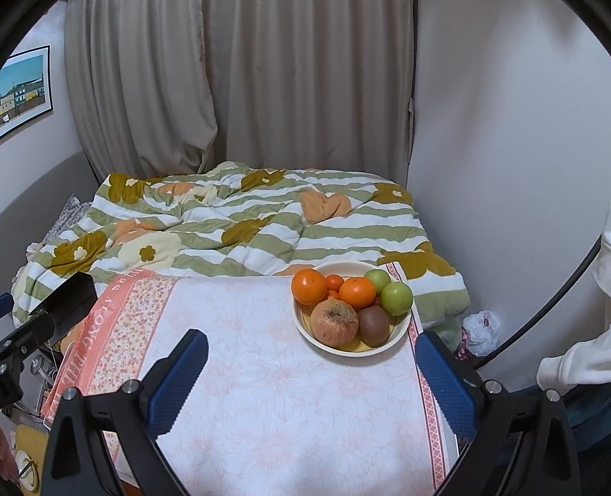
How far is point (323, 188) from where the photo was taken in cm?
118.5

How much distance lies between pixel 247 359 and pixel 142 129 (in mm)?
1478

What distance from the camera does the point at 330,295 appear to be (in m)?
0.407

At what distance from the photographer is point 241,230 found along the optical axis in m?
0.887

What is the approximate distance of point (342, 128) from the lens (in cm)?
133.2

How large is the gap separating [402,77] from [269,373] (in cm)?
146.7

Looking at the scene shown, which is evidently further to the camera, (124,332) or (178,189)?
(178,189)

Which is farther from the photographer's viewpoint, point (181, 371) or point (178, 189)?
point (178, 189)

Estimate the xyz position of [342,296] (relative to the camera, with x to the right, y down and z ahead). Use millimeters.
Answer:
(57, 76, 381)

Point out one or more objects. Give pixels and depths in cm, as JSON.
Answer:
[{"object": "cloth-covered table", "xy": [267, 392], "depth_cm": 30.9}, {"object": "kiwi", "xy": [373, 325], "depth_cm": 35.1}, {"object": "bowl", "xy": [404, 325], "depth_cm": 35.6}]

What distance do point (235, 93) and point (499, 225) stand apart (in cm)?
137.4

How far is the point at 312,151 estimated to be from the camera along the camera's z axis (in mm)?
1421

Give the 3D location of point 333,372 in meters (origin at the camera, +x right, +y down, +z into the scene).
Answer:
(0.041, 0.182, 0.335)

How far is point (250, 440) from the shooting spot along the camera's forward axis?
25.1 centimetres

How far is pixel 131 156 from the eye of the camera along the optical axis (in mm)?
1257

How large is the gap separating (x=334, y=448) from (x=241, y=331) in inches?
9.35

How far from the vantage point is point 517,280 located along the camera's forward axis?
54.3 centimetres

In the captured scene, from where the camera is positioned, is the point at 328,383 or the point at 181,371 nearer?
the point at 181,371
